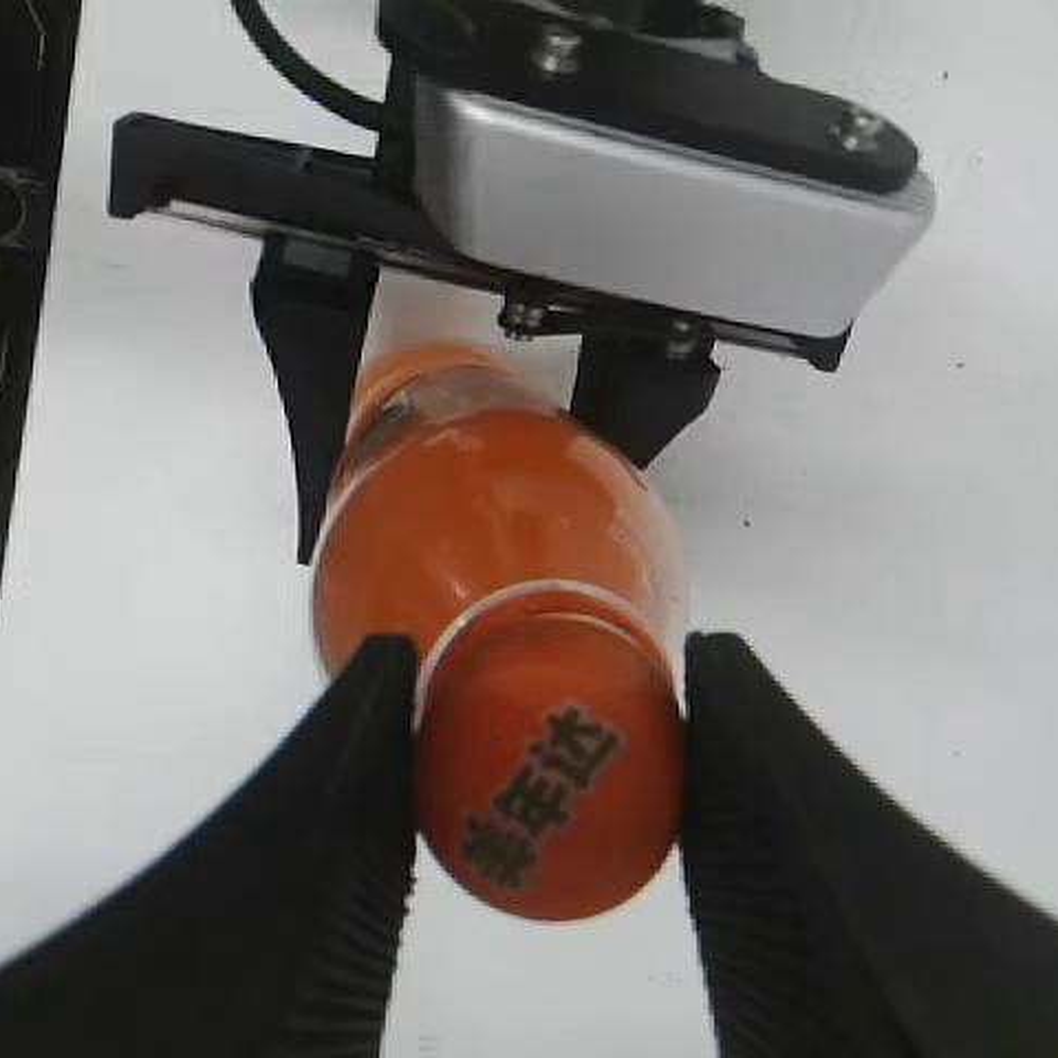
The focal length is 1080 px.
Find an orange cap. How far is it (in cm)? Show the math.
Position in the image: (547, 759)
Edges: (548, 613), (548, 920)
Span in pixels = 920 - 613 = 307 px
Physical span ≈ 3.0 cm
Distance from the camera = focal length × physical span / span in pixels = 1080 × 3.0 / 307 = 10.6 cm
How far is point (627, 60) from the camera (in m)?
0.156
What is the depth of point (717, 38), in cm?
18.7
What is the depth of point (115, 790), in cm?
34.0
